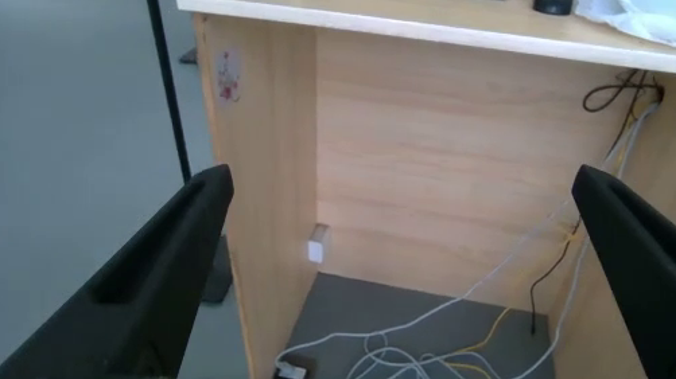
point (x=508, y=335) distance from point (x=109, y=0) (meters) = 3.51
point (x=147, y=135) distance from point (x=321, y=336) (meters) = 1.32
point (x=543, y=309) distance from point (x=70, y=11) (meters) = 3.51
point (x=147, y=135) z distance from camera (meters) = 2.04
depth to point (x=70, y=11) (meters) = 3.20
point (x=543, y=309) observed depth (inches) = 50
